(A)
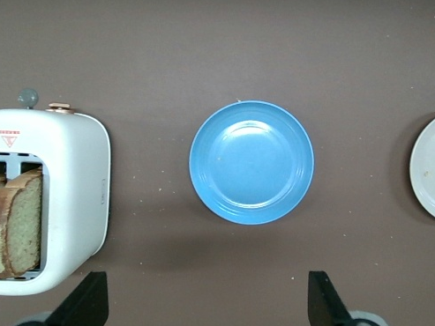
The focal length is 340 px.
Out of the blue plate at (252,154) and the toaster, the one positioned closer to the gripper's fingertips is the toaster.
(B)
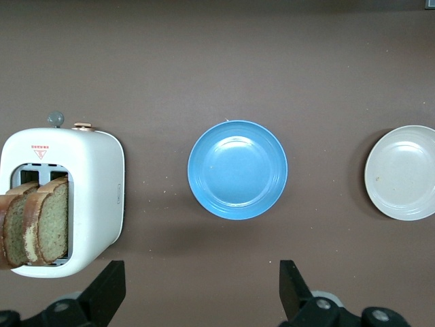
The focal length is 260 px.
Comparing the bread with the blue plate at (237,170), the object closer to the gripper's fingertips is the bread.
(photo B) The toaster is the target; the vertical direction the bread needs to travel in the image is up.
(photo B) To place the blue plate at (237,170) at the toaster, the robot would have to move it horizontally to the left in the image.
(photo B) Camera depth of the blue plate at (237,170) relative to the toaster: farther.
